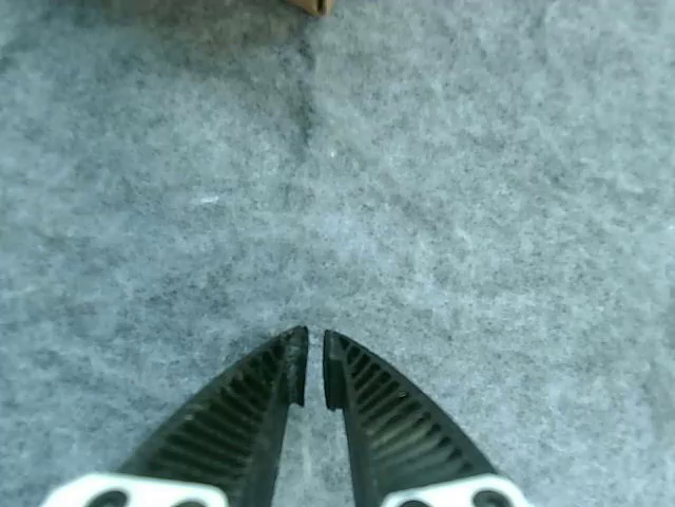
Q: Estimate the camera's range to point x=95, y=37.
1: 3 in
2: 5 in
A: 2: 5 in
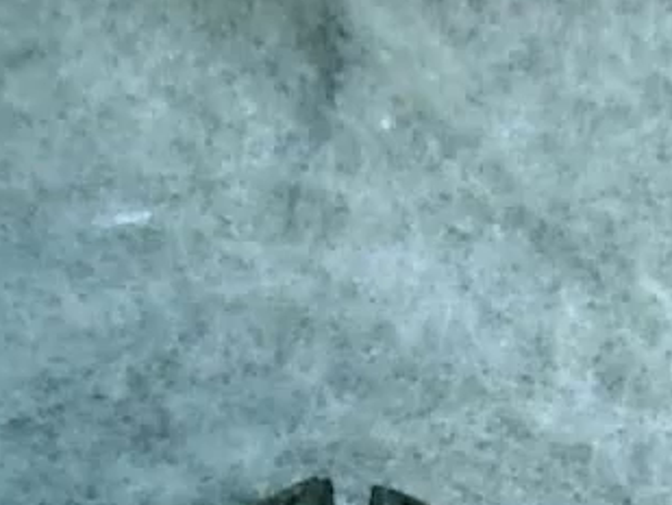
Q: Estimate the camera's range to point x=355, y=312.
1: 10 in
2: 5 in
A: 2: 5 in
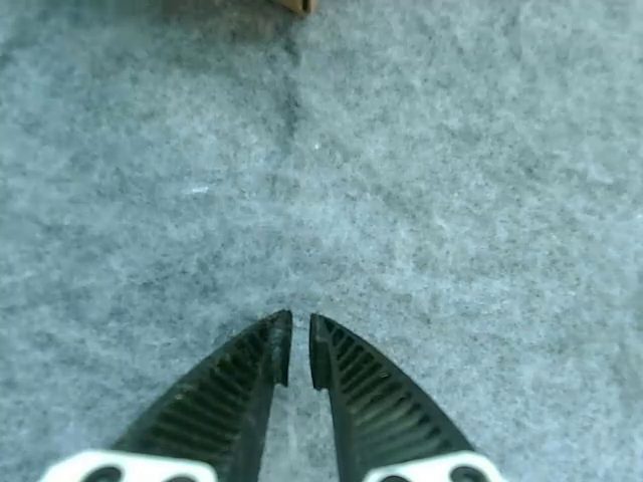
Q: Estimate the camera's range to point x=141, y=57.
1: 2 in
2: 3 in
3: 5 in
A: 3: 5 in
